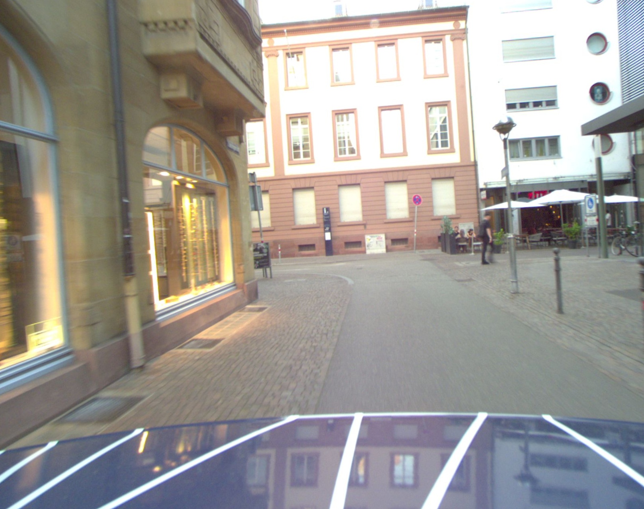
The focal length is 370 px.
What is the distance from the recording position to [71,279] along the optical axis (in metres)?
3.83

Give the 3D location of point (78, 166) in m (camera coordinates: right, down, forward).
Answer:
(-2.39, -0.89, 3.89)

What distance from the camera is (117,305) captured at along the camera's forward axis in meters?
4.26

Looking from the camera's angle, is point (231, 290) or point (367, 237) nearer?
point (231, 290)

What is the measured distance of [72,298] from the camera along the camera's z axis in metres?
3.84

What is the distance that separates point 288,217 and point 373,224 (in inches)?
198

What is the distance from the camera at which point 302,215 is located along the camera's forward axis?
71.8 ft

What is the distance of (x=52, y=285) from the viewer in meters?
3.83

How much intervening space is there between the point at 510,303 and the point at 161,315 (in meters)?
6.43

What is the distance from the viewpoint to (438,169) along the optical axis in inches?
792

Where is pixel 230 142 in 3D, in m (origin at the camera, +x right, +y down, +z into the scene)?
(-1.72, -2.20, 7.24)

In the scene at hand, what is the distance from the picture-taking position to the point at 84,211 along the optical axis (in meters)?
3.97

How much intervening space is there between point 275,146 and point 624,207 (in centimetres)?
2028

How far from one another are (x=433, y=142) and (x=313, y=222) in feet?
27.6

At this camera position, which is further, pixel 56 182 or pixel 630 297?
pixel 630 297

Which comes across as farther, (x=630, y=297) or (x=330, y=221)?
(x=330, y=221)

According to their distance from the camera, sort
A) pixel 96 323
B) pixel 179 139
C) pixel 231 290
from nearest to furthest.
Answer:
1. pixel 96 323
2. pixel 179 139
3. pixel 231 290

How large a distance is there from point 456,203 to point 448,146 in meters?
3.32

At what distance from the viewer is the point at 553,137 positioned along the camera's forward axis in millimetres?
19102

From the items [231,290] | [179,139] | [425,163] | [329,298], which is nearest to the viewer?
[179,139]

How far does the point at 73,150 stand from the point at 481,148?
799 inches

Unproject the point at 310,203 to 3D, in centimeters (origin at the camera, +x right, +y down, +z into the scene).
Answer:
(-50, -306, 2173)

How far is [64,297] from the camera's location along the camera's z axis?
12.6ft
